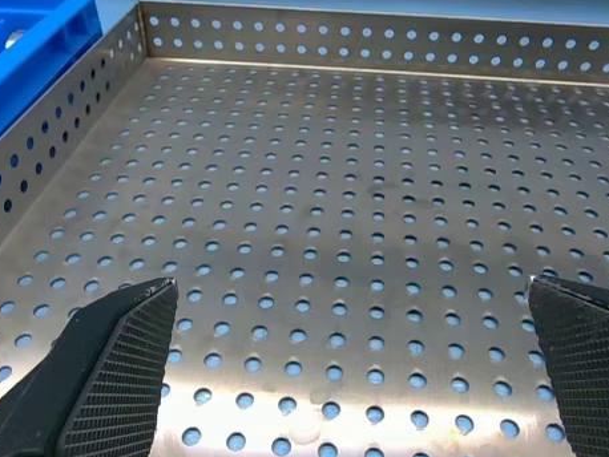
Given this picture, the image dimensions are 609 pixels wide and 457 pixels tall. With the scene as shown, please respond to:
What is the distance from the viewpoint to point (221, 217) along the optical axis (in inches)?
12.74

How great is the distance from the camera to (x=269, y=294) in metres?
0.28

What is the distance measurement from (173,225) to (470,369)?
0.18 m

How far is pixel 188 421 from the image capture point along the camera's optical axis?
22.5cm

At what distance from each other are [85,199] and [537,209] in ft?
0.94

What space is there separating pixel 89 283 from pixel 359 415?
160 mm

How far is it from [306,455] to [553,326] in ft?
0.48

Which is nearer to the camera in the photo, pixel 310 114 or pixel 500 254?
pixel 500 254

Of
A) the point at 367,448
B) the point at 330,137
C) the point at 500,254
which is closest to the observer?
the point at 367,448

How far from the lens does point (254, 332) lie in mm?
263

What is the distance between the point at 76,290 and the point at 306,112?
0.22 metres

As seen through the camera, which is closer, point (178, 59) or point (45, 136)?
point (45, 136)

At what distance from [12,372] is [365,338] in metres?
0.17

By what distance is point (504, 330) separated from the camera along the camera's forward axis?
266 millimetres

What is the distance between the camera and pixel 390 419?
22.8 centimetres

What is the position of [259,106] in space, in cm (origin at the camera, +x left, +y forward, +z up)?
(3.6, 42.0, 9.7)

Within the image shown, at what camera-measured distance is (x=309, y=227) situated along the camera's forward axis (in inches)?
12.55

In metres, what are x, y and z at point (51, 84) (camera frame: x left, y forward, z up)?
(0.175, 0.357, 0.099)

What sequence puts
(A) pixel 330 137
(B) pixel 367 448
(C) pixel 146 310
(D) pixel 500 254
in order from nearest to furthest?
(C) pixel 146 310 < (B) pixel 367 448 < (D) pixel 500 254 < (A) pixel 330 137

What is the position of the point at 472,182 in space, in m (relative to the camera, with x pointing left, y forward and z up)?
(-0.113, 0.357, 0.031)

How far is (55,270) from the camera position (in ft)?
0.94

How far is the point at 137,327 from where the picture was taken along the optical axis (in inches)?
3.26

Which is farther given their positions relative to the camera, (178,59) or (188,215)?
(178,59)
